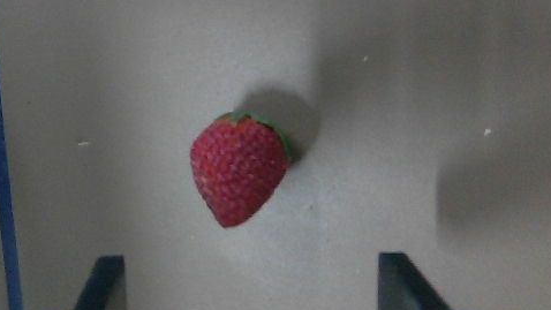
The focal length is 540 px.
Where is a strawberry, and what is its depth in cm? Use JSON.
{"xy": [239, 157], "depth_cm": 16.7}
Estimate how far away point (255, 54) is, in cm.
18.0
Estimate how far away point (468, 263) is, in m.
0.163
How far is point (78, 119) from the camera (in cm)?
22.0
